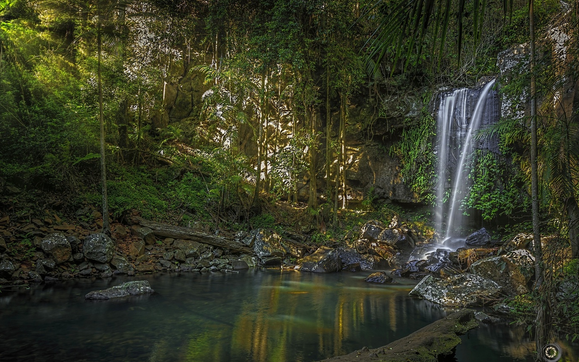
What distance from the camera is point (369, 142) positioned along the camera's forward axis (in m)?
18.6

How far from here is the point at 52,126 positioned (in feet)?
40.3

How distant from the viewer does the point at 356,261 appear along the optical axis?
41.6ft

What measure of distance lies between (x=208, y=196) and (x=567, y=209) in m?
13.2

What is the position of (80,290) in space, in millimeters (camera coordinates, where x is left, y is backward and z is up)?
(4877, -8045, -2563)

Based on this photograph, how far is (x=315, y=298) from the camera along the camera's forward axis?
8.13m

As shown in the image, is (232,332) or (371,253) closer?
(232,332)

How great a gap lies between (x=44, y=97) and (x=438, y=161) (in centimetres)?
1659

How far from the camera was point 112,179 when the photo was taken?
13981mm

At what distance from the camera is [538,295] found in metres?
3.88

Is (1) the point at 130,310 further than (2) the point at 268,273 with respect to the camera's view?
No

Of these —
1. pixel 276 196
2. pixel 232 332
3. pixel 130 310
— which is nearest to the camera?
pixel 232 332

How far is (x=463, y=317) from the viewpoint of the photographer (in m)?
4.82

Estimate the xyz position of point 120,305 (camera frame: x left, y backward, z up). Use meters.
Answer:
(3.44, -6.99, -2.54)

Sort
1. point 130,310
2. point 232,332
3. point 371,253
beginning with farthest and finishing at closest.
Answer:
point 371,253
point 130,310
point 232,332

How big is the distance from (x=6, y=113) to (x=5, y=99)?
540 millimetres

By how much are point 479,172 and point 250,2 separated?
13552 millimetres

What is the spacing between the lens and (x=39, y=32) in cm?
1386

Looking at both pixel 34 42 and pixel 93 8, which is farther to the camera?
pixel 34 42

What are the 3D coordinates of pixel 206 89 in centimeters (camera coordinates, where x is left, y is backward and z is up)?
(521, -2154, 569)

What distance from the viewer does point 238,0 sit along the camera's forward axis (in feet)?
56.9

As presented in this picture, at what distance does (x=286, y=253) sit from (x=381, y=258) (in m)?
3.72

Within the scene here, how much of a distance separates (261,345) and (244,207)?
1068 centimetres
